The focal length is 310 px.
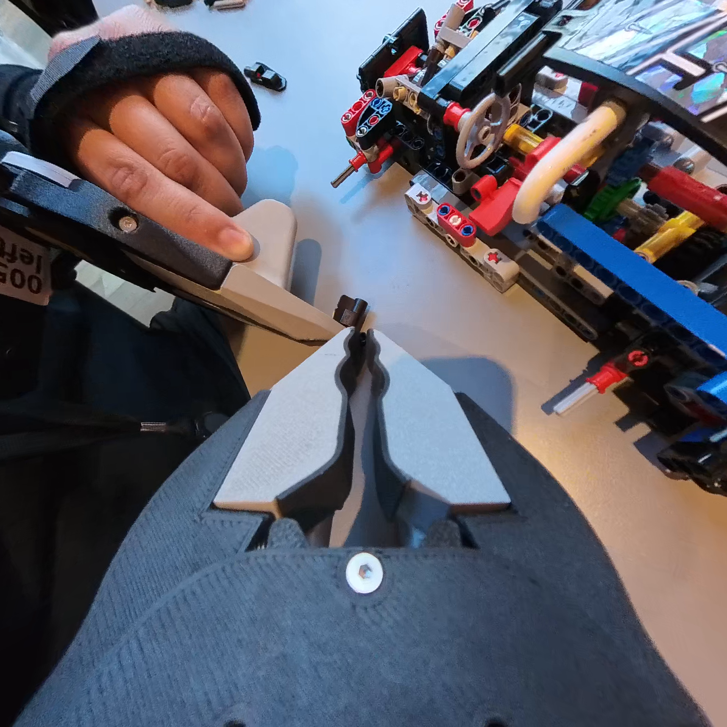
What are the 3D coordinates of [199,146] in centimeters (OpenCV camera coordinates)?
(-7.5, -9.9, 13.9)

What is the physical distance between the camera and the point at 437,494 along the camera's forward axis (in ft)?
0.216

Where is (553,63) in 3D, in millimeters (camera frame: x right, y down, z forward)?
(55, -88, 89)

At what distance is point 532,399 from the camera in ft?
0.430

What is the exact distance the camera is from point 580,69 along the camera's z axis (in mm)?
86

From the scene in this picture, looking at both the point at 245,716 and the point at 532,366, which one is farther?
the point at 532,366

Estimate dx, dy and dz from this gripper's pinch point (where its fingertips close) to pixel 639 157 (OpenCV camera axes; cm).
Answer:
(9.0, -5.2, -5.4)

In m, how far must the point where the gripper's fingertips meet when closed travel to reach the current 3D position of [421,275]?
0.046

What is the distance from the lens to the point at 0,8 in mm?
2393

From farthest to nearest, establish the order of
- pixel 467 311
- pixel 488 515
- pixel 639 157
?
pixel 467 311 > pixel 639 157 > pixel 488 515

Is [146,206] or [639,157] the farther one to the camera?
[146,206]

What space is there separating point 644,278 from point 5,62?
3.870 m

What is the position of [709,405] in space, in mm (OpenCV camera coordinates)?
(99, 12, 87)

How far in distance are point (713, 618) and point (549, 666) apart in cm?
11.5

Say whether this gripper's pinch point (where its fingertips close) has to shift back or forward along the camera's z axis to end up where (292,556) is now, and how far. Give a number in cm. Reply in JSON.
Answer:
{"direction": "back", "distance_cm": 10.1}

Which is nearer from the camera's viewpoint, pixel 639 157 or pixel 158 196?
pixel 639 157

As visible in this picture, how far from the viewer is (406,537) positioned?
135 millimetres

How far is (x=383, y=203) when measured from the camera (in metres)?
0.179

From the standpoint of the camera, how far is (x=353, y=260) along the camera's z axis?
0.586 feet

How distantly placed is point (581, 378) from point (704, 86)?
0.090 meters

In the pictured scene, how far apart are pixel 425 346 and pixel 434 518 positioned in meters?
0.098

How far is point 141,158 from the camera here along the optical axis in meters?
0.128

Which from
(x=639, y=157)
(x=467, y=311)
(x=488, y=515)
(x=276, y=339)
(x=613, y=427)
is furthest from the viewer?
(x=276, y=339)

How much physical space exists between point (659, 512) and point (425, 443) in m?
0.100

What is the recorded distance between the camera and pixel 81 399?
0.552 ft

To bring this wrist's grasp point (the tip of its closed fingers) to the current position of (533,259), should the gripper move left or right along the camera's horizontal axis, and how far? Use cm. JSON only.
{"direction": "right", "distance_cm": 7.4}

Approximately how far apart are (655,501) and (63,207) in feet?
0.770
